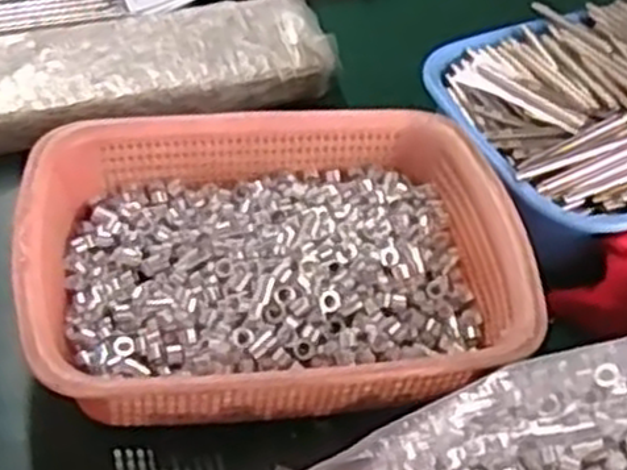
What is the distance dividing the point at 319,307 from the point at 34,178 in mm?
187

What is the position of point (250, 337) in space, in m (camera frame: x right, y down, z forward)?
(-0.036, 0.059, 0.539)

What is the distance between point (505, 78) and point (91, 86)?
298 mm

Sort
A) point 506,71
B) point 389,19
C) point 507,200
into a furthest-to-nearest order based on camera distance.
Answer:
point 389,19, point 506,71, point 507,200

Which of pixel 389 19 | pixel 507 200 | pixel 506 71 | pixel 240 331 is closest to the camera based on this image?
pixel 240 331

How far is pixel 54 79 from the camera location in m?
0.69

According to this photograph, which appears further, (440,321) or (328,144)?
(328,144)

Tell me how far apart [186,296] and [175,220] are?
2.77 inches

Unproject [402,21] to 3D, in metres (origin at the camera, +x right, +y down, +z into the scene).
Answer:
(0.082, -0.198, 0.883)

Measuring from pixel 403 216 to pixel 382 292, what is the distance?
7.2cm

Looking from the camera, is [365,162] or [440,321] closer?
[440,321]

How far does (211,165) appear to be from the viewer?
635mm

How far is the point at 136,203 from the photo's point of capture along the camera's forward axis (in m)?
0.62

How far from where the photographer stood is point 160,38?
0.74m

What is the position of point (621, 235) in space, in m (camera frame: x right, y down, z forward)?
(0.192, 0.000, 0.596)

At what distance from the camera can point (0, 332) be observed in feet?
1.86

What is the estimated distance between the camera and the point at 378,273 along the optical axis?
576 mm

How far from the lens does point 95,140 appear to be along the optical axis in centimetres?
60.2

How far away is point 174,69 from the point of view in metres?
0.71

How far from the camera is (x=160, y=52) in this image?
2.380ft

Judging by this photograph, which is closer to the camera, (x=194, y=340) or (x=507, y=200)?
(x=194, y=340)

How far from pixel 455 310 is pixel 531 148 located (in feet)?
0.43

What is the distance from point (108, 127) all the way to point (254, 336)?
17.3 centimetres
